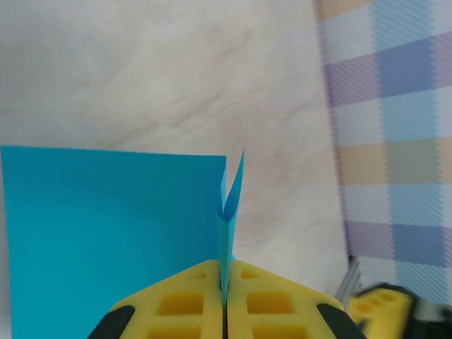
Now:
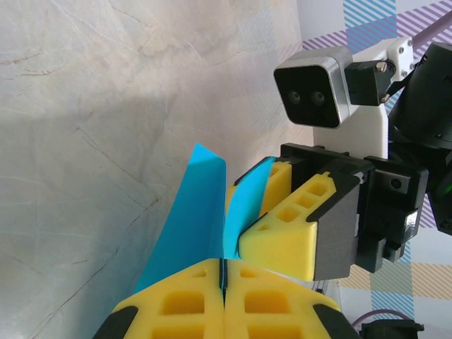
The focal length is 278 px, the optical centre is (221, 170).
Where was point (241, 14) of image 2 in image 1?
[230, 69]
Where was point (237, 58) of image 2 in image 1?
[221, 114]
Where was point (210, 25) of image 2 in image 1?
[185, 94]
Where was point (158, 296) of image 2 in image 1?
on the gripper
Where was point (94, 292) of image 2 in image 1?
out of view
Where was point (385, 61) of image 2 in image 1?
moved
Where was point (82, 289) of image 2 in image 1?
out of view
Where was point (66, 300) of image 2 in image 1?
out of view
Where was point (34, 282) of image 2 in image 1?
out of view
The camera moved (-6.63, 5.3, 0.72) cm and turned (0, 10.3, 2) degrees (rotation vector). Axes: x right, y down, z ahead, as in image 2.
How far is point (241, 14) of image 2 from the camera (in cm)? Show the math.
Same point in image 1: (230, 69)
Lens distortion: small
With the camera's turn undone = (230, 69) rotated by (0, -10.3, -2) degrees = (176, 68)
Disparity in x = 176 - 241 = -65 px
Pixels from centre = 176 - 221 = -45 px
Depth = (focal length × move right - pixels from centre × move ahead) / disparity = (278 × (-6.63) - (-45) × 0.72) / (-65) = (-1843.14 - (-32.4)) / (-65) = -1810.74 / (-65) = 27.9 cm
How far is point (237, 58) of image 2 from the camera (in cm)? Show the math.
Same point in image 1: (221, 114)
Lens distortion: small
With the camera's turn undone = (221, 114) rotated by (0, -10.3, -2) degrees = (168, 114)
Disparity in x = 168 - 237 = -69 px
Pixels from centre = 168 - 221 = -53 px
Depth = (focal length × move right - pixels from centre × move ahead) / disparity = (278 × (-6.63) - (-53) × 0.72) / (-69) = (-1843.14 - (-38.16)) / (-69) = -1804.98 / (-69) = 26.2 cm
